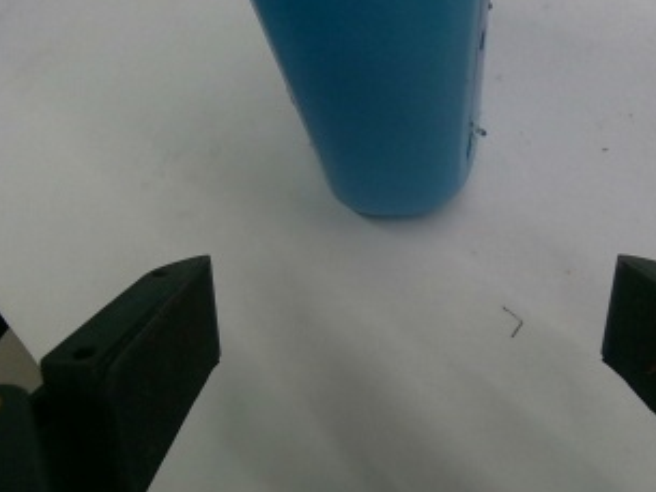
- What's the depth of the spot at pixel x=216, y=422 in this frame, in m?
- about 0.130 m
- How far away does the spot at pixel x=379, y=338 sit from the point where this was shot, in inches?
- about 5.0 in
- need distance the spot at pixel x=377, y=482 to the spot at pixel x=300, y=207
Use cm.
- about 8.2 cm
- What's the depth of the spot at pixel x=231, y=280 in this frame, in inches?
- about 5.7 in
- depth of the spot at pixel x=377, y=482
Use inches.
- about 4.5 in
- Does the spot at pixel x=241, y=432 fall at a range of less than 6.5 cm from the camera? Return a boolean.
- false
